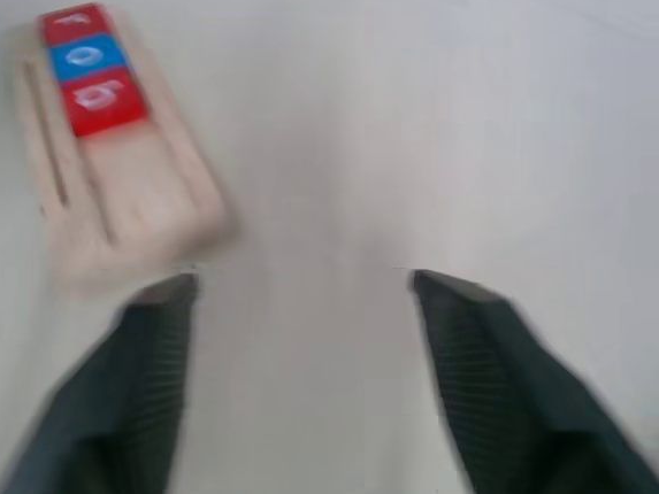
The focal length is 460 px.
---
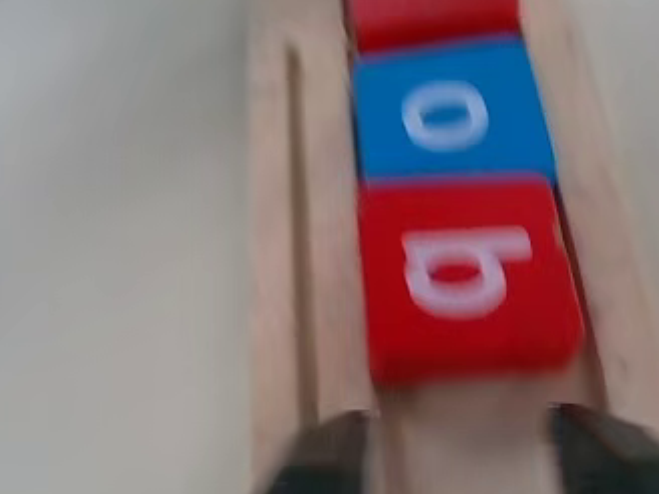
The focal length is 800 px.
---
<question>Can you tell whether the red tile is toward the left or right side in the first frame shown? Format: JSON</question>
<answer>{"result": "left"}</answer>
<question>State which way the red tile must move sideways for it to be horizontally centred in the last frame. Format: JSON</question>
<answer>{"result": "left"}</answer>
